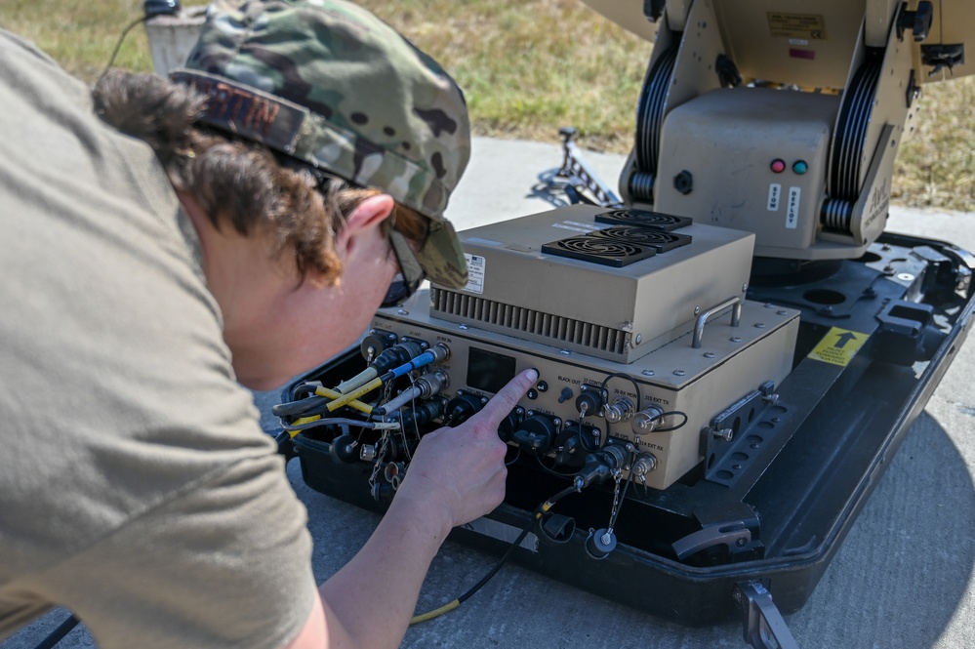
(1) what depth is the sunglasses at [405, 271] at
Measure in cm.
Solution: 128.3 cm
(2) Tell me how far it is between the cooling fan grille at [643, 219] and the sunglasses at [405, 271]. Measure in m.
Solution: 0.529 m
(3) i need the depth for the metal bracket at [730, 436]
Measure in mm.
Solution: 1527 mm
